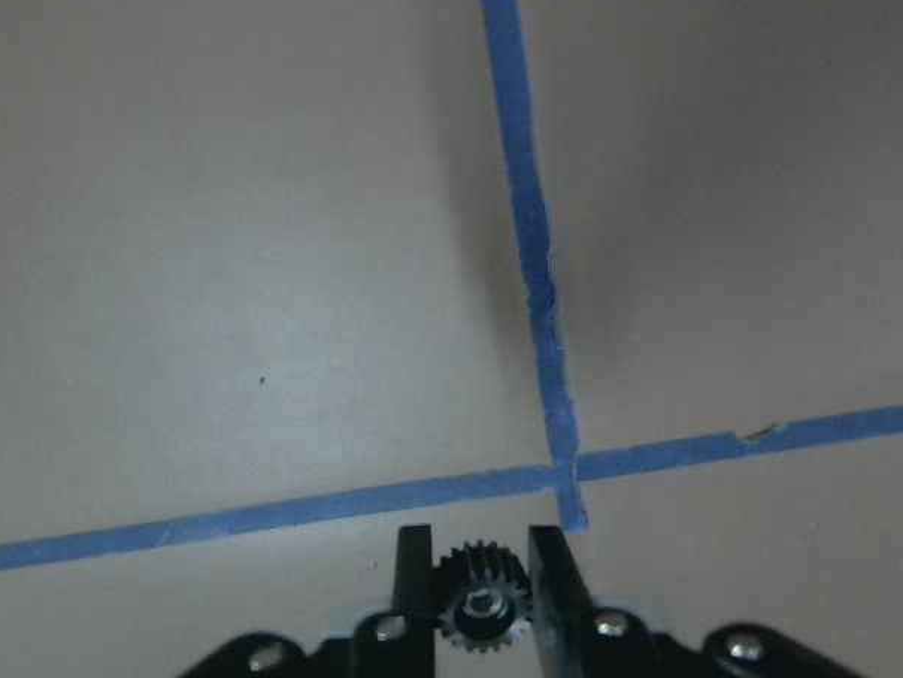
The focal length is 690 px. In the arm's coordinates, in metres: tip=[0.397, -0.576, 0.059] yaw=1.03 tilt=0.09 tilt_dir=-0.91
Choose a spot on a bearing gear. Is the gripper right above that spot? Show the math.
Bearing gear: pixel (479, 584)
Going straight down, the gripper lands at: (479, 569)
Error right in the picture: about -0.001 m
Error up in the picture: about 0.008 m, ignoring height (the point only appears below the landing spot because of the viewpoint)
Picture right, in the arm's axes = (cos(yaw), sin(yaw)) = (cos(1.03), sin(1.03)) = (0.515, 0.857)
Picture up, in the arm's axes = (-sin(yaw), cos(yaw)) = (-0.857, 0.515)
Move = error right * picture right + error up * picture up = -0.001 * (0.515, 0.857) + 0.008 * (-0.857, 0.515) = (-0.007, 0.003) m
Goal = tip + move = (0.397, -0.576) + (-0.007, 0.003) = (0.390, -0.573) m
Length of the move = sqrt((-0.007)^2 + 0.003^2) = 0.008 m
Lined up (within 0.02 m)? 0.008 < 0.02, so yes
